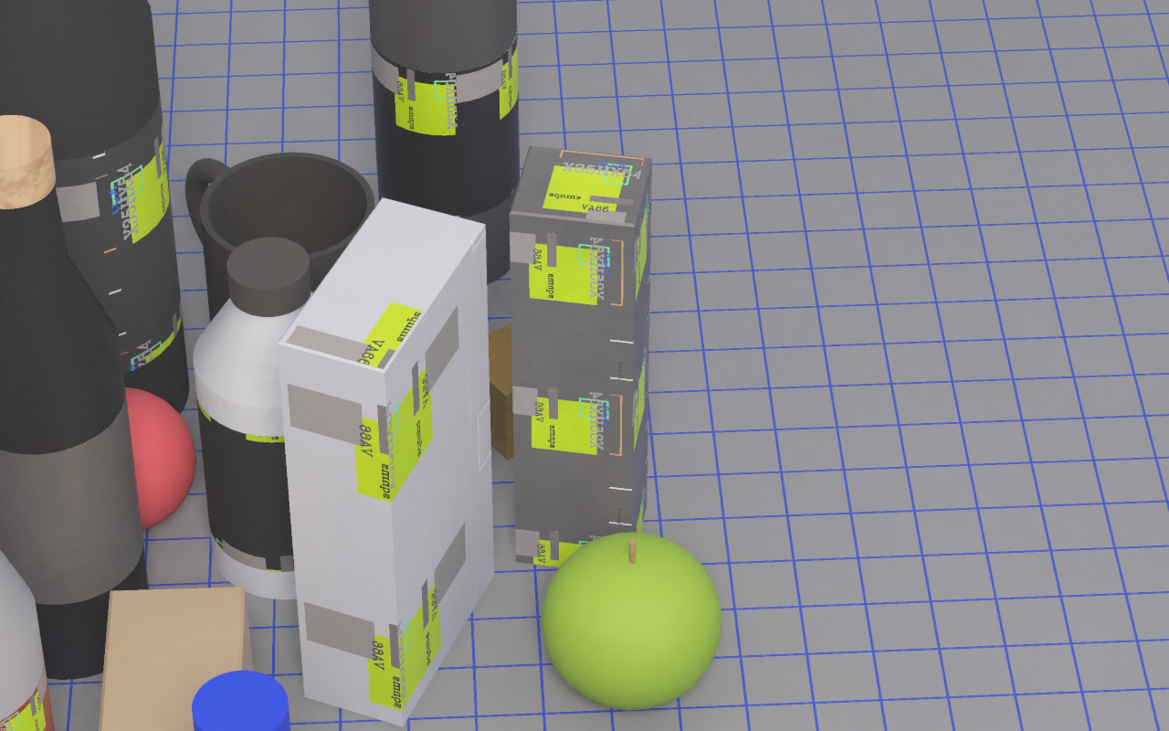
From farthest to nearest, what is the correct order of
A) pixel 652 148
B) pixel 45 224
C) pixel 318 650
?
pixel 652 148, pixel 318 650, pixel 45 224

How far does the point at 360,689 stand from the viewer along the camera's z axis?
1283 mm

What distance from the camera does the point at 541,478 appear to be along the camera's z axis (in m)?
1.320

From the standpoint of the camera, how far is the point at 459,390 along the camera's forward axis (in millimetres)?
1251

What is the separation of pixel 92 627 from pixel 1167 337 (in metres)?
0.468

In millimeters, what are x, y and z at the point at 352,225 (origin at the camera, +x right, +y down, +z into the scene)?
(-95, -58, 1429)

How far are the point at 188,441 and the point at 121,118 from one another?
0.132m

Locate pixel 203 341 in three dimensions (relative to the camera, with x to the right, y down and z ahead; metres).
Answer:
(-0.141, -0.009, 1.290)

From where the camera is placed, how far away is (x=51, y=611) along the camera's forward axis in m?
1.282

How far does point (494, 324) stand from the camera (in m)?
1.459

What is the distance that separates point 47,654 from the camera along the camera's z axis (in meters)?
1.298

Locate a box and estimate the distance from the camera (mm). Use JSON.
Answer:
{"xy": [579, 348], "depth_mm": 1273}

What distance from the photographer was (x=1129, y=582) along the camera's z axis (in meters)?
1.344

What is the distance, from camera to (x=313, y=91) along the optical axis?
158.0 cm

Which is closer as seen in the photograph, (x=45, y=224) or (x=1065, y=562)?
(x=45, y=224)

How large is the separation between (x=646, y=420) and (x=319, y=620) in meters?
0.157

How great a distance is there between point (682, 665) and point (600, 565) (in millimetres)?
47

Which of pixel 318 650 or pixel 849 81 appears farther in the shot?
pixel 849 81
